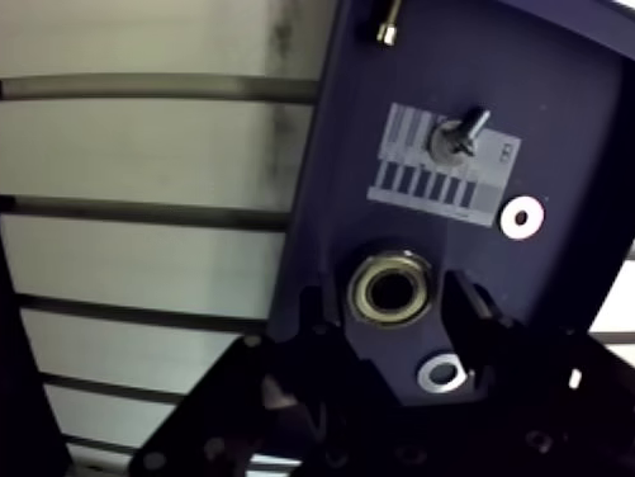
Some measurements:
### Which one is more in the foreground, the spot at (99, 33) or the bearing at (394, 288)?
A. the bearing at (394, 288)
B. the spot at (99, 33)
B

